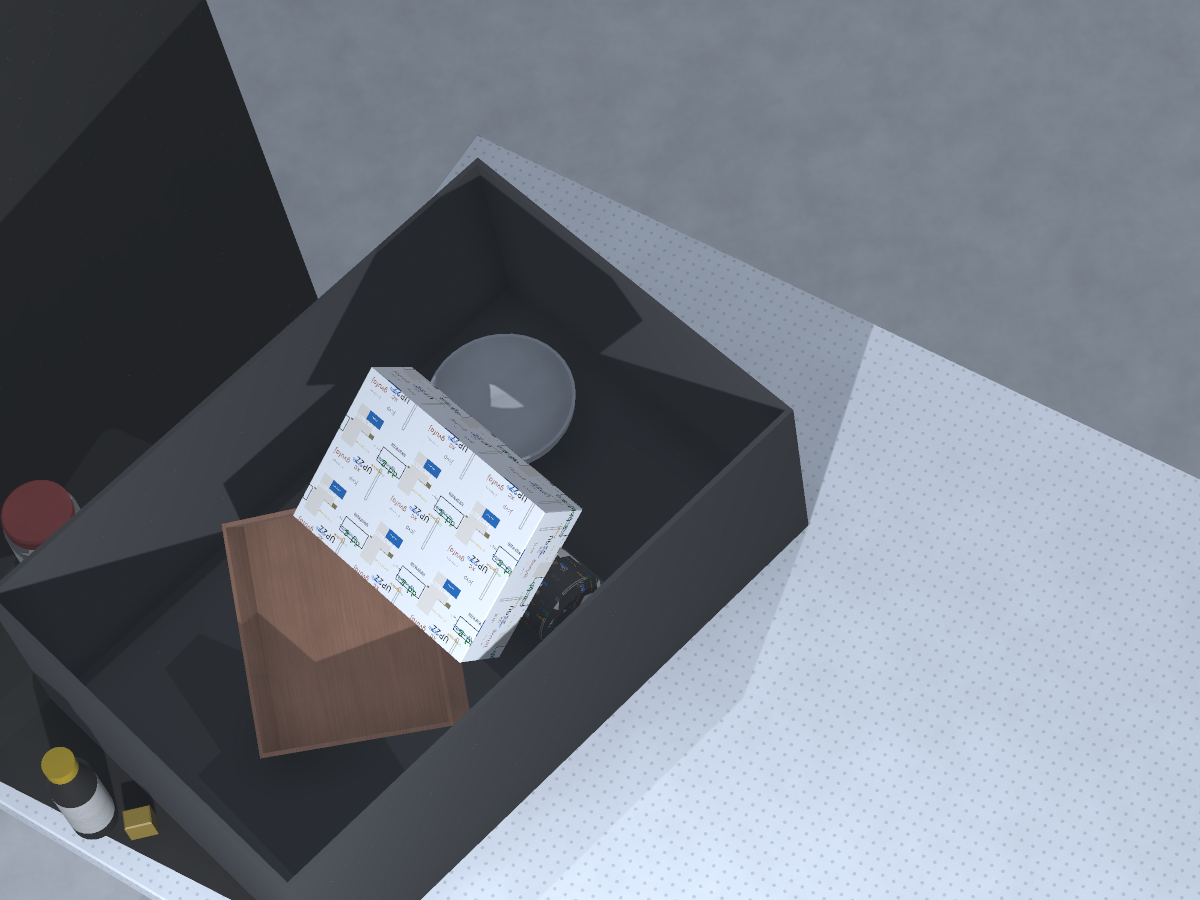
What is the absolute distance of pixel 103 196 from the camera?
3351 mm

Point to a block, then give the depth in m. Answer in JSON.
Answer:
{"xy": [140, 822], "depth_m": 2.873}

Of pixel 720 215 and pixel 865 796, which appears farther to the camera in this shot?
pixel 720 215

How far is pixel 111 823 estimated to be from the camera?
289.6 centimetres

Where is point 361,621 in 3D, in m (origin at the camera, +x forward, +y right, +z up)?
(2.870, -0.214, -0.154)

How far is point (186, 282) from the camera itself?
11.762 ft

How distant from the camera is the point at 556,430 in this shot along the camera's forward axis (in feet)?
9.930

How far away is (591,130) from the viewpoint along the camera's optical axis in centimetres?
409.9

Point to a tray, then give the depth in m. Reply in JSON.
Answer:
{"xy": [329, 645], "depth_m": 2.886}

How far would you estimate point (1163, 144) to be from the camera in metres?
3.988

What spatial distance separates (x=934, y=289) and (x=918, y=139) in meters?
0.222

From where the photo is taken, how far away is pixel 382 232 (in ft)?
13.326

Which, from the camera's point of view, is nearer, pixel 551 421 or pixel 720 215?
pixel 551 421

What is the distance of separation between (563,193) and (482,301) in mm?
153

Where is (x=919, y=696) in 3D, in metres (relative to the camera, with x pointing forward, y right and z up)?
(2.874, 0.286, -0.221)

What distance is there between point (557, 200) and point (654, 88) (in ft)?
3.204

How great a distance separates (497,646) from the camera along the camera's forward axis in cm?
274.7

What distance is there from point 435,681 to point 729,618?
11.26 inches
